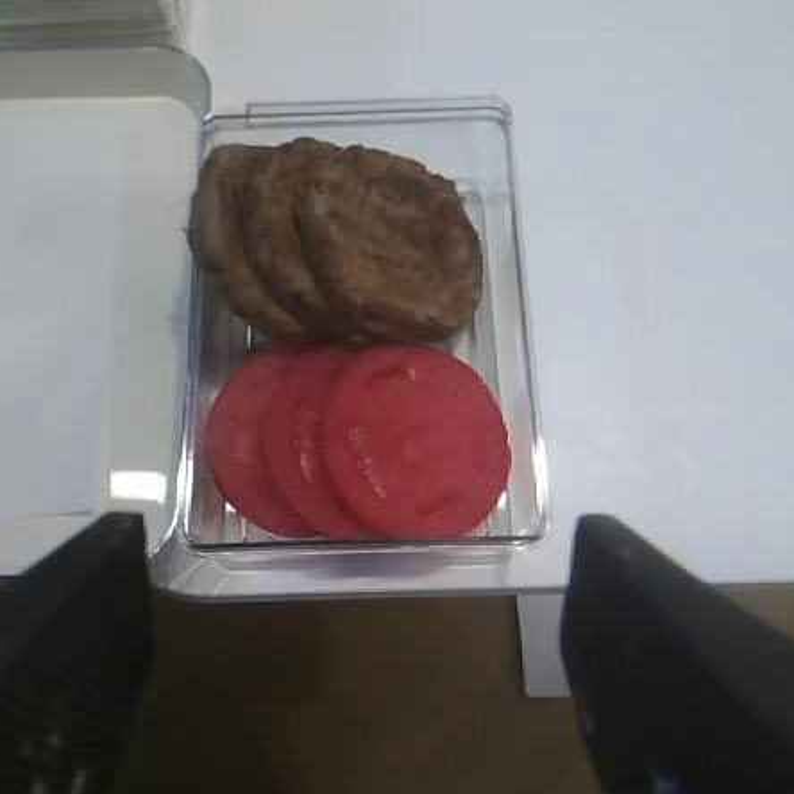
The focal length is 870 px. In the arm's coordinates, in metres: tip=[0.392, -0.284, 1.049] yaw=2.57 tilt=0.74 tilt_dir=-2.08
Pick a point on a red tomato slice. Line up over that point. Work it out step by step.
Red tomato slice: pixel (415, 439)
Spot straight below the gripper: (402, 713)
Offset right in the picture ≈ 0.012 m
Offset up in the picture ≈ 0.089 m
Picture right, in the arm's axes = (cos(yaw), sin(yaw)) = (cos(2.57), sin(2.57)) = (-0.841, 0.541)
Picture up, in the arm's axes = (-sin(yaw), cos(yaw)) = (-0.541, -0.841)
Move = offset right × picture right + offset up × picture up = 0.012 × (-0.841, 0.541) + 0.089 × (-0.541, -0.841) = (-0.058, -0.068) m
New position = tip + move = (0.392, -0.284) + (-0.058, -0.068) = (0.334, -0.352) m
Length of the move = √((-0.058)² + (-0.068)²) = 0.089 m
Lined up to begin with (within 0.02 m)? 0.089 ≥ 0.02, so no
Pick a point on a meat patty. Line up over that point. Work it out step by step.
Meat patty: pixel (390, 245)
Spot straight below the gripper: (402, 713)
Offset right in the picture ≈ 0.002 m
Offset up in the picture ≈ 0.167 m
Picture right, in the arm's axes = (cos(yaw), sin(yaw)) = (cos(2.57), sin(2.57)) = (-0.841, 0.541)
Picture up, in the arm's axes = (-sin(yaw), cos(yaw)) = (-0.541, -0.841)
Move = offset right × picture right + offset up × picture up = 0.002 × (-0.841, 0.541) + 0.167 × (-0.541, -0.841) = (-0.092, -0.139) m
New position = tip + move = (0.392, -0.284) + (-0.092, -0.139) = (0.300, -0.423) m
Length of the move = √((-0.092)² + (-0.139)²) = 0.167 m
Lined up to begin with (within 0.02 m)? 0.167 ≥ 0.02, so no
